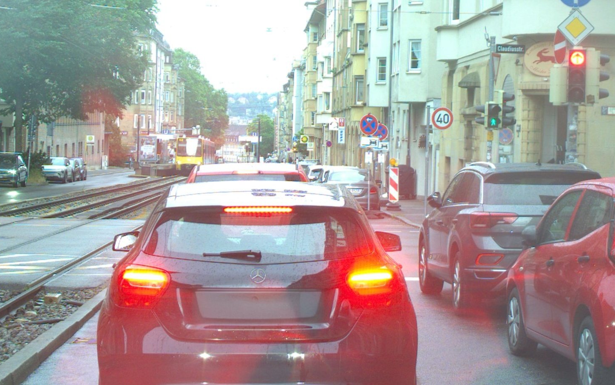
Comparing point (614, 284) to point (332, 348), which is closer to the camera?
point (332, 348)

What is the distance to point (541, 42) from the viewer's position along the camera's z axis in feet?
116

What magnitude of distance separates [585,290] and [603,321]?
1.45 ft

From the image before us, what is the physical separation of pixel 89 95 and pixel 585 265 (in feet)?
233

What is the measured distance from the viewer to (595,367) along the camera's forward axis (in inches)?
376

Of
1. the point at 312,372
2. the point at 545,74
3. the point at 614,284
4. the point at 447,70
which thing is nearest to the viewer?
the point at 312,372

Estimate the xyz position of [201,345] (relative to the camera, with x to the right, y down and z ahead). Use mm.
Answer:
(-557, 802, 7593)

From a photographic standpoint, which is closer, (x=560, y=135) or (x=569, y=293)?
(x=569, y=293)

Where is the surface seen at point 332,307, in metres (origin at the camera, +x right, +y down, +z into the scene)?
(0.13, 0.60, 7.57)

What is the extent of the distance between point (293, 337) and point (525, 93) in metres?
30.3

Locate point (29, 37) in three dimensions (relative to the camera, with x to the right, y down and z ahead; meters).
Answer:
(-10.56, -5.84, 54.61)

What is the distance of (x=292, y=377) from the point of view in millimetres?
7537

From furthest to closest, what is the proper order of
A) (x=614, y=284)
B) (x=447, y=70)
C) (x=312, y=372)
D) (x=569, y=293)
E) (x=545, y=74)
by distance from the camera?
(x=447, y=70)
(x=545, y=74)
(x=569, y=293)
(x=614, y=284)
(x=312, y=372)

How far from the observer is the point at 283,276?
757cm

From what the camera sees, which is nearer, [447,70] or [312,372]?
[312,372]

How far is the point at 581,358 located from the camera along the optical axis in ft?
32.2

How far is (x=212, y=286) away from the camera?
7.61 meters

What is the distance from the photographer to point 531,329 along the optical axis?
11593mm

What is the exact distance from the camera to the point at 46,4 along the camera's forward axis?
5489 cm

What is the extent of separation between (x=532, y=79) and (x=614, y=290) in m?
27.9

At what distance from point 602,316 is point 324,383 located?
8.10 feet

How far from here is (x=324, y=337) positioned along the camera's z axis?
762cm

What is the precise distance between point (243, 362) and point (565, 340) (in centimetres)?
340
